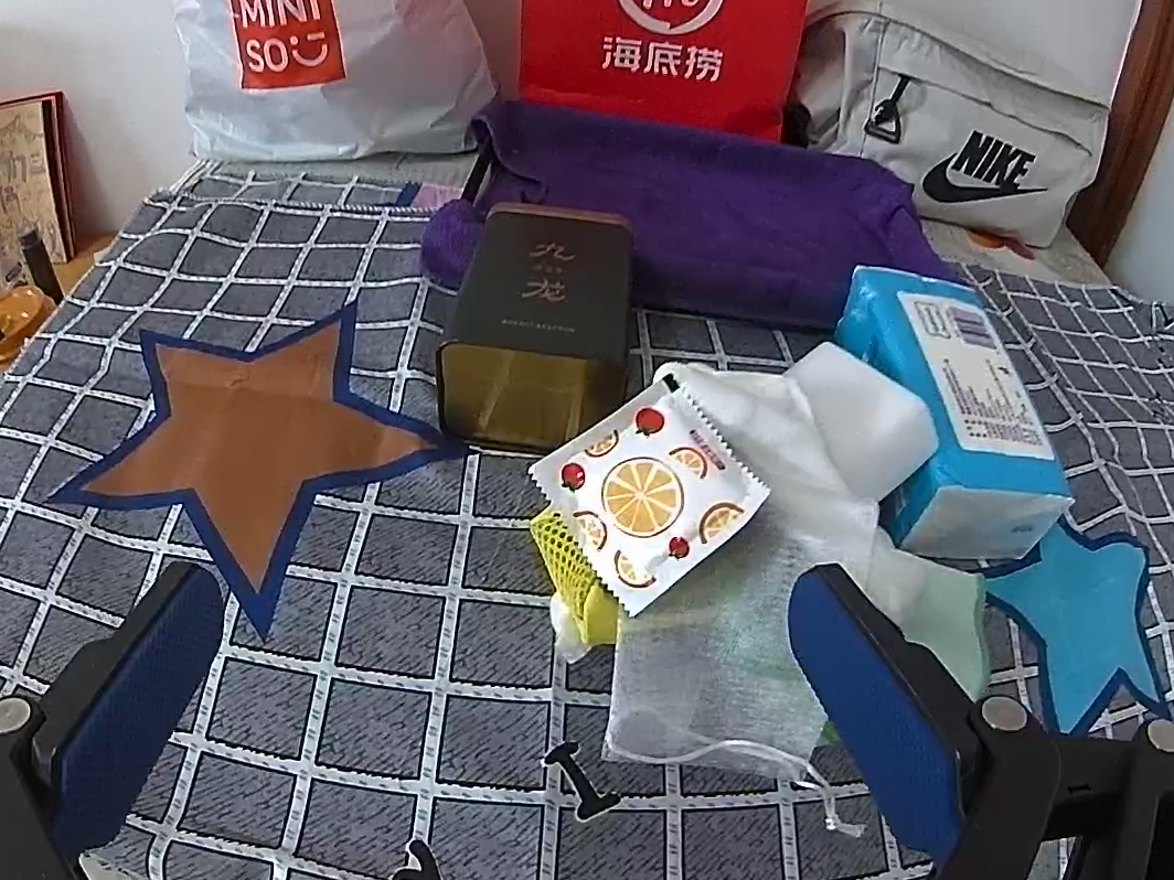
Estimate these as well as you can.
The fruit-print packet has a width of 6 centimeters.
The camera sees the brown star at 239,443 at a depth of 30 centimeters.
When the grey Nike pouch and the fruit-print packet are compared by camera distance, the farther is the grey Nike pouch.
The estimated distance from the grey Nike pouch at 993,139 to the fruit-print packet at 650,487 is 51 centimeters.
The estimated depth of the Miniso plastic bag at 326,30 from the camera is 41 centimeters.
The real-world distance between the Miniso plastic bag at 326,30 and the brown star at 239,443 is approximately 29 centimeters.
